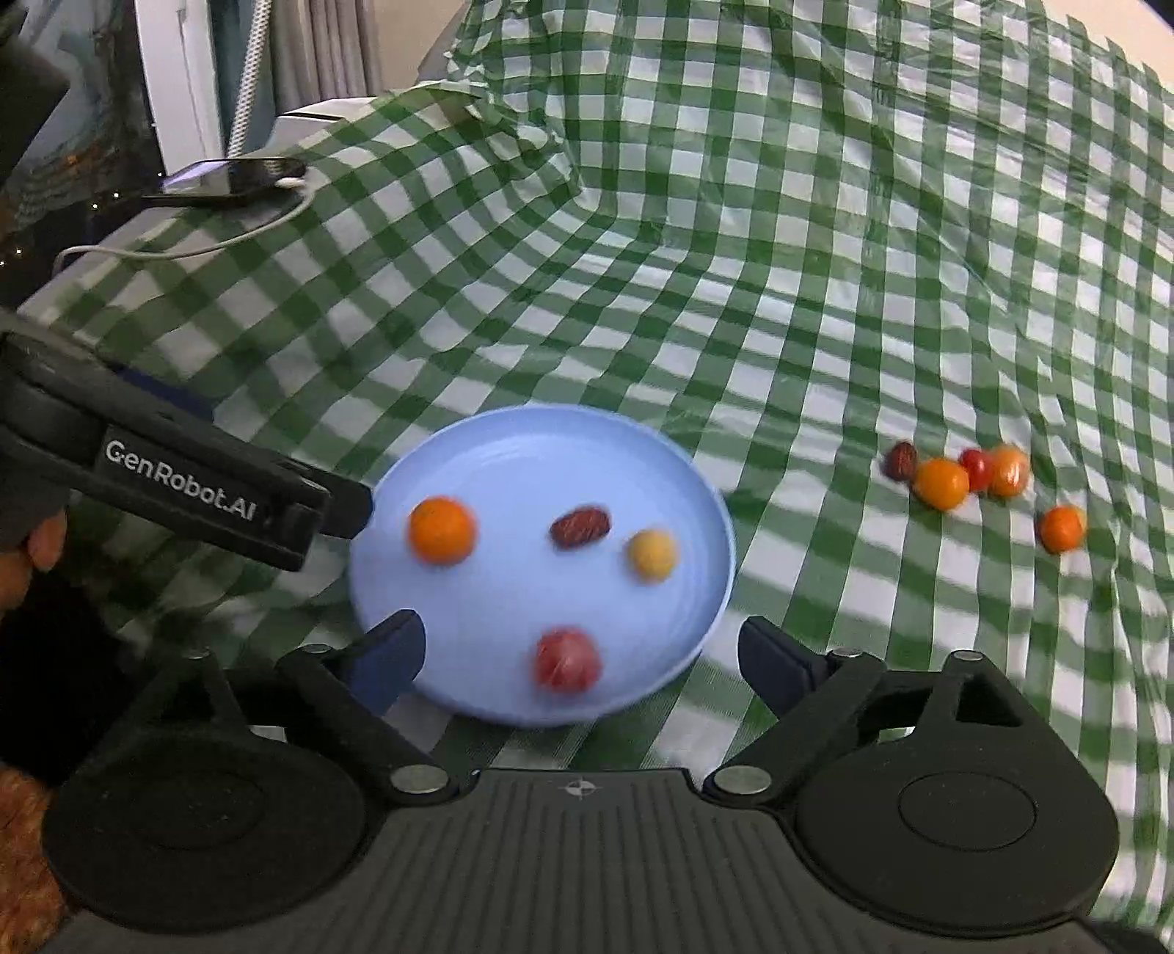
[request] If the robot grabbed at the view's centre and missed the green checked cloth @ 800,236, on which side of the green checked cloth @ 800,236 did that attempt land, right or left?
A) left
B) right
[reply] A)
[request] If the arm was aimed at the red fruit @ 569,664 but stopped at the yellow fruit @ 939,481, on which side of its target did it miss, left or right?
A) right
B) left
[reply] A)
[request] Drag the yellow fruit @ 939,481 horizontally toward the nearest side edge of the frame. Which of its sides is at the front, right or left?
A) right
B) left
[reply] A)
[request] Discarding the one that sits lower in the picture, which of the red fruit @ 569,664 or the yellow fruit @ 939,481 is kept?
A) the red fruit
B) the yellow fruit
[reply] B)
